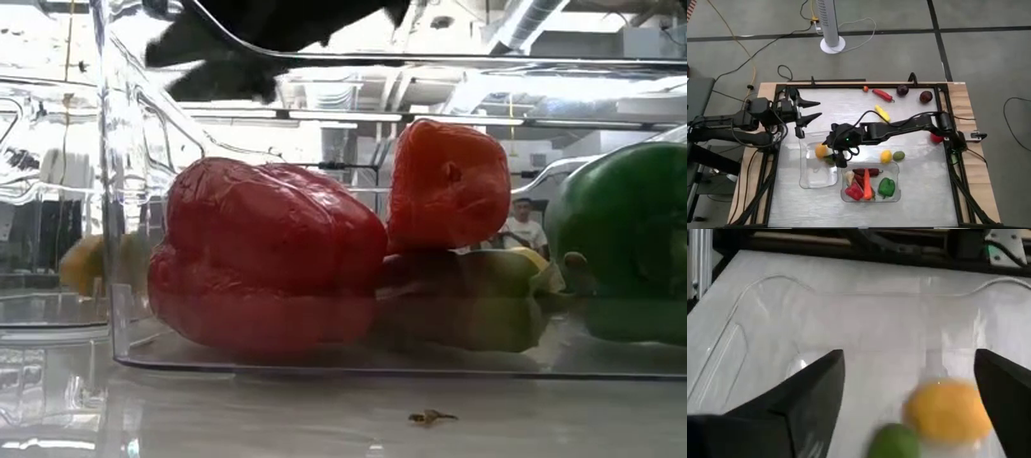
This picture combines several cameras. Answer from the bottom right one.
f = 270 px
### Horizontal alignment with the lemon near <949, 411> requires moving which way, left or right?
right

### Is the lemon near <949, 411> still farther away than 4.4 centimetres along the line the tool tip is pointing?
Yes

